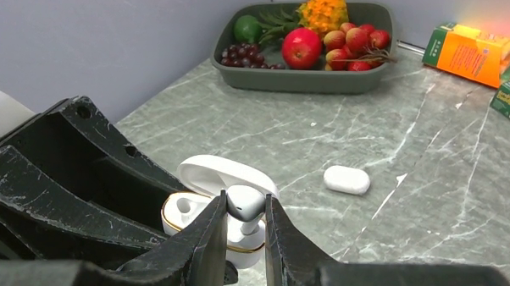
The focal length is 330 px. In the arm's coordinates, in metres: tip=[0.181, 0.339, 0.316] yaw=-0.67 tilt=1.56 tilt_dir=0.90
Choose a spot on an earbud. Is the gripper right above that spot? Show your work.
Earbud: at (245, 202)
Going straight down, the gripper lands at: (245, 205)
Gap right in the picture ≈ 0.002 m
Gap up in the picture ≈ -0.006 m
Picture right, in the arm's axes = (cos(yaw), sin(yaw)) = (cos(-0.67), sin(-0.67)) = (0.784, -0.621)
Picture up, in the arm's axes = (-sin(yaw), cos(yaw)) = (0.621, 0.784)
Move = gap right × picture right + gap up × picture up = 0.002 × (0.784, -0.621) + (-0.006) × (0.621, 0.784) = (-0.002, -0.006) m
Target = tip + move = (0.181, 0.339) + (-0.002, -0.006) = (0.179, 0.333) m
Distance to move = √((-0.002)² + (-0.006)²) = 0.006 m
Lined up (within 0.02 m)? 0.006 < 0.02, so yes
